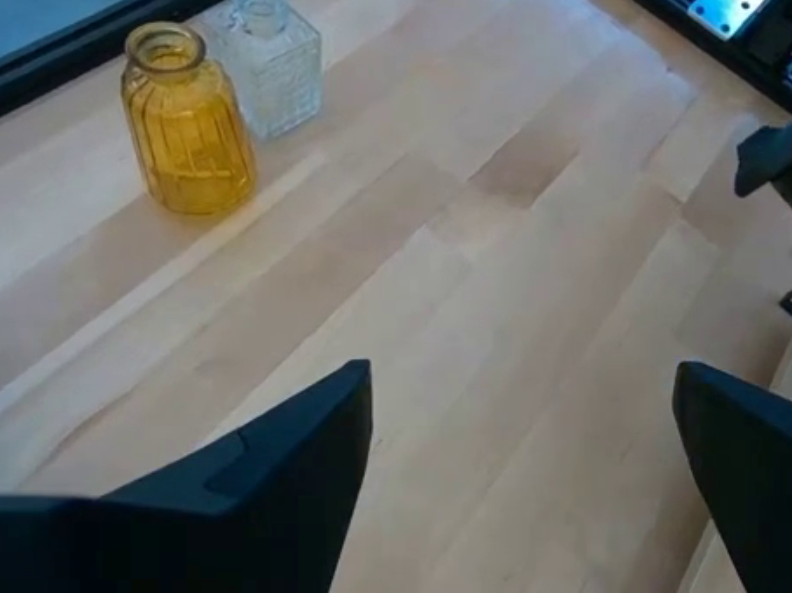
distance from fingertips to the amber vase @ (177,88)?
26.5 cm
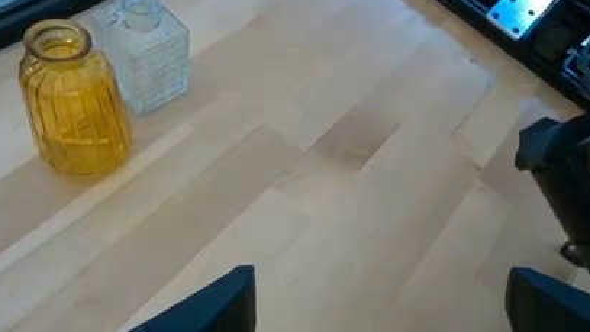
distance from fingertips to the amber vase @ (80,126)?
28.6 cm
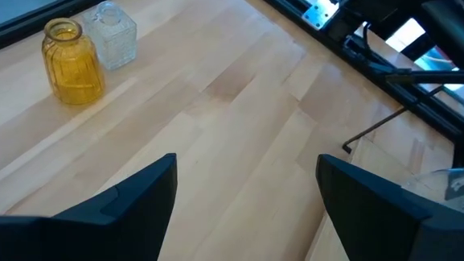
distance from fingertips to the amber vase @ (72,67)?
27.8 cm
